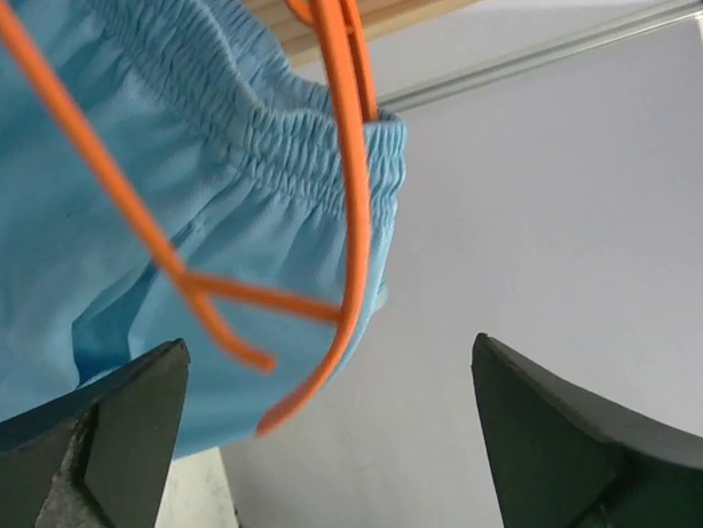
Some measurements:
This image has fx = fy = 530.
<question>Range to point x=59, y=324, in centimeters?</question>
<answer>24.1 cm</answer>
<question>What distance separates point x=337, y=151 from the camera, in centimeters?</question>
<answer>20.7 cm</answer>
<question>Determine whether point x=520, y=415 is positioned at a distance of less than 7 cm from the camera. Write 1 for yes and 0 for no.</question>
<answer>0</answer>
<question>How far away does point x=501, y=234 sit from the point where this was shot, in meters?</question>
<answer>0.889 m</answer>
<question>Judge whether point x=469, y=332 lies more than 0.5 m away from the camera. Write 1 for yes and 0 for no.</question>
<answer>1</answer>
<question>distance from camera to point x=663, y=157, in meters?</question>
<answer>0.834 m</answer>
